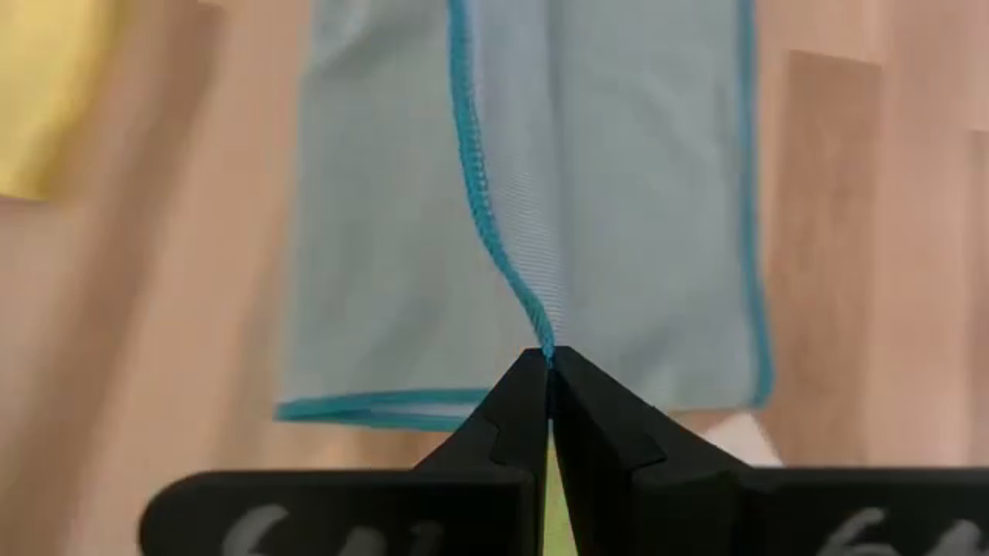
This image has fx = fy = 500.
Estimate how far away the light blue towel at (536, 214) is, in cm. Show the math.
Real size ≈ 20.3 cm
Edge pixels: (297, 214), (753, 214)
Size in pixels = 753 - 297 = 456 px
Distance = focal length × real size / size in pixels = 500 × 20.3 / 456 = 22.3 cm
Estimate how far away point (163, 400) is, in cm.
20.1
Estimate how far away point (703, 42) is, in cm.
24.0
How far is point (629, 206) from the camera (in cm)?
22.5
